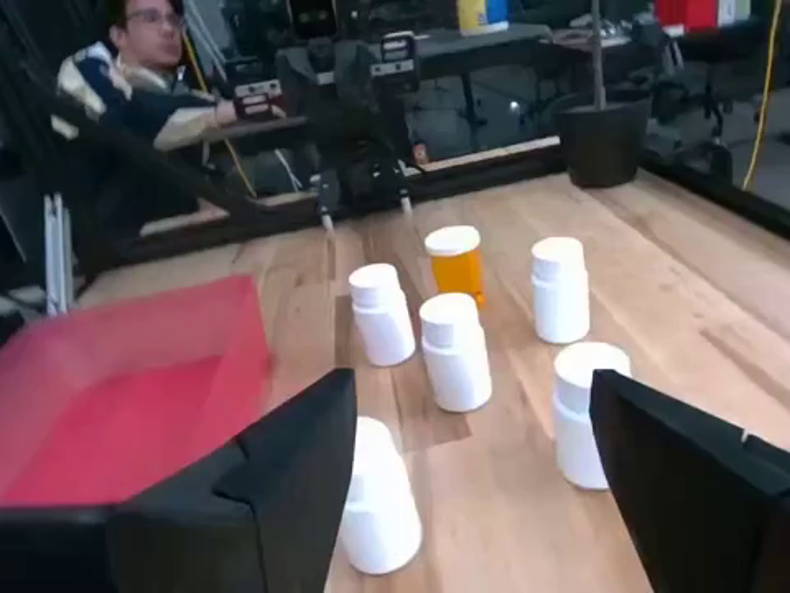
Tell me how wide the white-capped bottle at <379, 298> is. 3.8 cm
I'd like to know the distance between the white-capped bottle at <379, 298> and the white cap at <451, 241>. 8.7 cm
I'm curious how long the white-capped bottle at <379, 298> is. 7.8 cm
